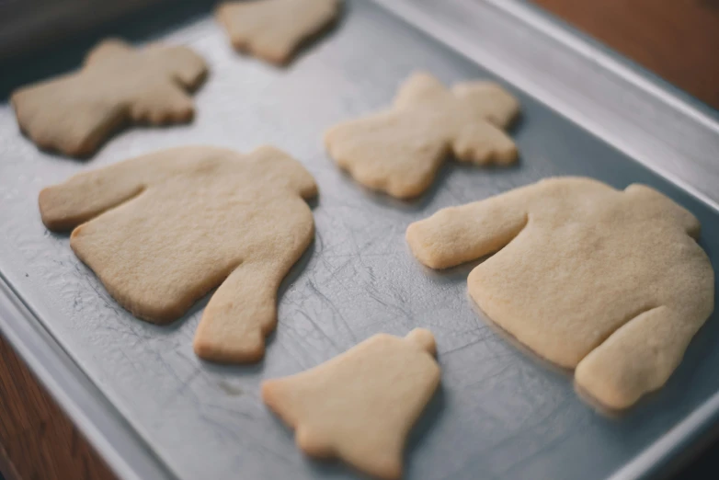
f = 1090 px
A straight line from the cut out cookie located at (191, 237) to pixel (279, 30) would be 0.127 meters long.
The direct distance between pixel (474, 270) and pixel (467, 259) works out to 0.009 meters.
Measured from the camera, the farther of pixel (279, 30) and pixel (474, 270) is pixel (279, 30).
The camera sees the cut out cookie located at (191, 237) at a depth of 0.362 meters.
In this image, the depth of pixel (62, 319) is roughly 0.346 meters.
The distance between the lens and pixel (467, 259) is 0.365 meters.
